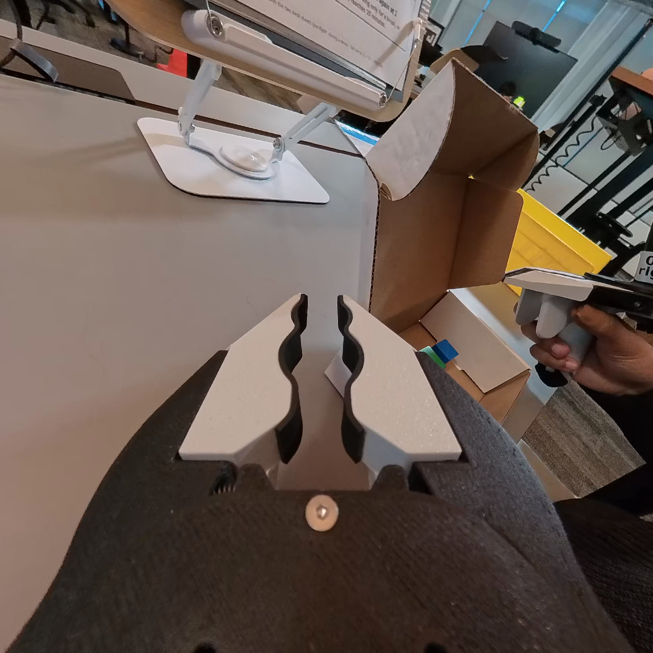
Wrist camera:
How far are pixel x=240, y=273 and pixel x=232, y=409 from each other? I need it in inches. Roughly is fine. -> The straight-line distance between pixel x=240, y=273 and pixel x=232, y=409 is 8 in.
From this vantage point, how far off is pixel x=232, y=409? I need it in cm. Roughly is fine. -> Seen from the camera, pixel x=232, y=409 lies at a depth of 7 cm.
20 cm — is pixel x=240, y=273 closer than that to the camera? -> no
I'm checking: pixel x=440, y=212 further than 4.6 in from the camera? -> yes
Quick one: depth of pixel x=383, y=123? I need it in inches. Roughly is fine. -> Along the camera's viewing axis, pixel x=383, y=123 is 114 in out.
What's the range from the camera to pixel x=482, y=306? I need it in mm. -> Relative to the camera, pixel x=482, y=306 sits at a depth of 412 mm.
